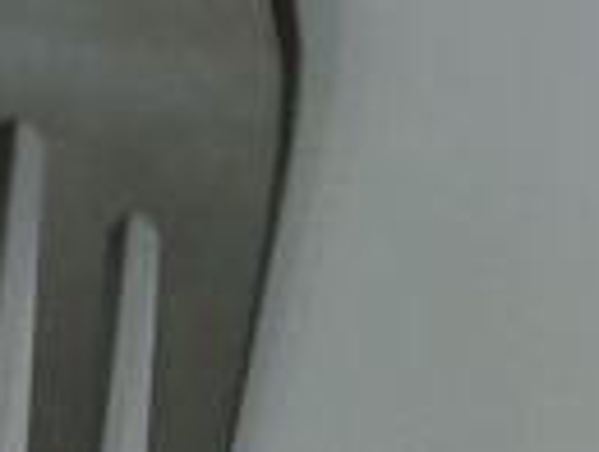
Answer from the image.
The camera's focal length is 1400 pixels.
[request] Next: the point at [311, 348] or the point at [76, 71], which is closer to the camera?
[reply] Going with the point at [76, 71].
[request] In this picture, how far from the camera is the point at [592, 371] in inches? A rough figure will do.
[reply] Somewhere near 5 inches.
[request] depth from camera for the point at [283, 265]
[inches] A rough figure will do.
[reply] Estimated at 5 inches.
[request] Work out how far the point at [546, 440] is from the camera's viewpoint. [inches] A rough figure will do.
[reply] Maybe 5 inches.
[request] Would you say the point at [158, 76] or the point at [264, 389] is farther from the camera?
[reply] It would be the point at [264, 389].
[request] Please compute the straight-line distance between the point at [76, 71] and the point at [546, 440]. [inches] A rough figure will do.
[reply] 2 inches or so.
